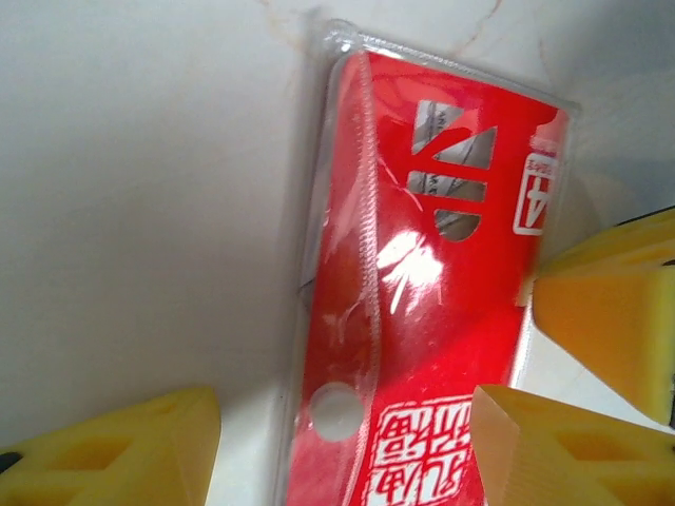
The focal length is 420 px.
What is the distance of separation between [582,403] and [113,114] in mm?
187

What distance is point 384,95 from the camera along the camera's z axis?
0.09m

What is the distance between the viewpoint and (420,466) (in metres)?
0.12

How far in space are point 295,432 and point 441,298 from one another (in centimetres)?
5.0

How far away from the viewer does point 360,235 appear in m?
0.10

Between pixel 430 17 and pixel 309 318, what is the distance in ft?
0.25

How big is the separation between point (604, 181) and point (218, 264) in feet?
0.43

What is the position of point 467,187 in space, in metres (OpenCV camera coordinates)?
(0.033, -0.016, 0.104)

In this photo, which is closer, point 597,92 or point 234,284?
point 234,284

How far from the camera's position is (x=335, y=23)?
0.286 ft

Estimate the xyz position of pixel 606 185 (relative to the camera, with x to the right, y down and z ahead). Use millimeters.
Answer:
(93, -23, 141)

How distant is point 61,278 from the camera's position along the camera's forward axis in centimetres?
7.4

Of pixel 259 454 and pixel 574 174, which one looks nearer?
pixel 259 454

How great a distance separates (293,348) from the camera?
0.325ft

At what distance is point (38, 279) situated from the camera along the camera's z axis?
7.3cm

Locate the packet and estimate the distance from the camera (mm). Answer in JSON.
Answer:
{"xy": [422, 295], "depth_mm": 105}

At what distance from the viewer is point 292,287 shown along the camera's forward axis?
0.313 feet

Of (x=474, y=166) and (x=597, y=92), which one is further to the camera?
(x=597, y=92)
